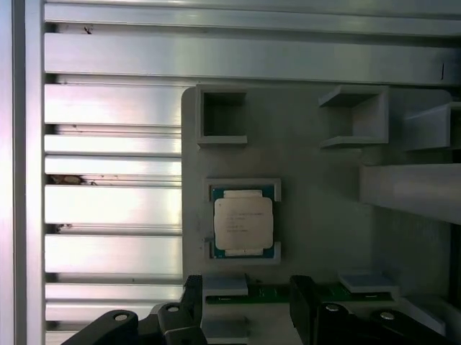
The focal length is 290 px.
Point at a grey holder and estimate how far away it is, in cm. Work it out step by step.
Position in the image: (433, 129)
Edges: (431, 109), (433, 148)
Size in the image = √((433 − 431)² + (148 − 109)²) = 39 px
Actual size ≈ 2.8 cm
Depth = focal length × actual size / size in the image = 290 × 2.8 / 39 = 20.8 cm
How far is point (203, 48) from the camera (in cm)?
22.5
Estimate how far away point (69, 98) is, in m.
0.223
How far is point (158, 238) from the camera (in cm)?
22.8
